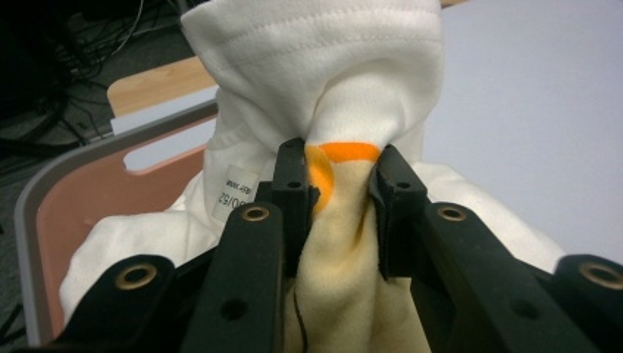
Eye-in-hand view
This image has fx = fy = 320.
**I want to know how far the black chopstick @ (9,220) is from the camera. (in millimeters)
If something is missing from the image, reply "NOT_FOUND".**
NOT_FOUND

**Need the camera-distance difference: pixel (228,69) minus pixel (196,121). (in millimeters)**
-136

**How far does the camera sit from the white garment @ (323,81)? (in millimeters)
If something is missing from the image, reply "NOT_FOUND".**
95

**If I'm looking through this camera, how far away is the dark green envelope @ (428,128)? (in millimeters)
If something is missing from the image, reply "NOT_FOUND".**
NOT_FOUND

